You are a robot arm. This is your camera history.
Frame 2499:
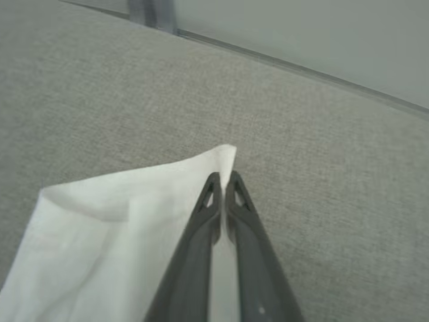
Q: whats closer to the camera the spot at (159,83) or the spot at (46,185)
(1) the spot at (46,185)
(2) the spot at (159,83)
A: 1
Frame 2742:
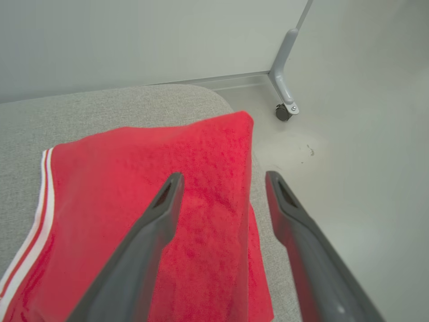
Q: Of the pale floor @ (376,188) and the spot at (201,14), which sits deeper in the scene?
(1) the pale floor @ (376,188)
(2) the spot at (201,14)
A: 1
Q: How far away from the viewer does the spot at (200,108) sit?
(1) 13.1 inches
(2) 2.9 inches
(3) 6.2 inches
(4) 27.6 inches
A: 1
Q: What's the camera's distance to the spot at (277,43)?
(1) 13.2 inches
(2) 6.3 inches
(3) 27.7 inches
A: 3
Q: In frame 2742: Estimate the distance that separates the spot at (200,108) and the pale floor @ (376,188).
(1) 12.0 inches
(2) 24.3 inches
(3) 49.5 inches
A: 2
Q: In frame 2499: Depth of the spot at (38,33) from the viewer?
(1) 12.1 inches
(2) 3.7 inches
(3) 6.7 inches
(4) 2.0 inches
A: 3
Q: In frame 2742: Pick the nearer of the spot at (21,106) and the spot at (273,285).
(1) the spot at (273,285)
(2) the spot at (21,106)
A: 1
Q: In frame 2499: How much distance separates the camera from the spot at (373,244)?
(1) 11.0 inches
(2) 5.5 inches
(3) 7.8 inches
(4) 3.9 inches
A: 2
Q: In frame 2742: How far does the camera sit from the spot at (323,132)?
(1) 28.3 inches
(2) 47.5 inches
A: 1
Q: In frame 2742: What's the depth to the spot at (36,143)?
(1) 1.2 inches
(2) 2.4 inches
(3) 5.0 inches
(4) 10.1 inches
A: 4
